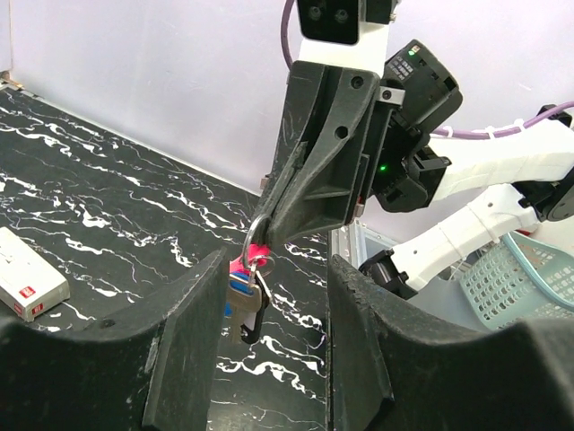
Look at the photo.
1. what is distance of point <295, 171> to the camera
20.6 cm
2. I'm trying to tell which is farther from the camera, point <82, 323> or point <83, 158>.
point <83, 158>
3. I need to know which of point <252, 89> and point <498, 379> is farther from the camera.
point <252, 89>
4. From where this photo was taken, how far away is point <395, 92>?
22.5 cm
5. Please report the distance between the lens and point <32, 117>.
64.4 cm
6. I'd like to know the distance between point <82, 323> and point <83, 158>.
32.8 cm
